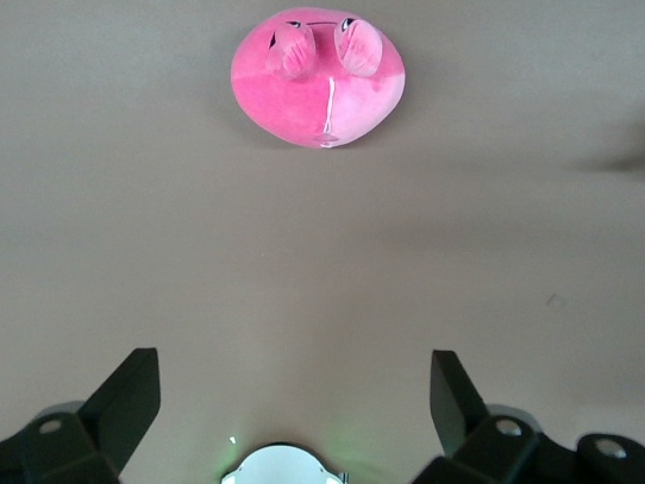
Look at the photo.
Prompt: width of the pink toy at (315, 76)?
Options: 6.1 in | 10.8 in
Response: 6.1 in

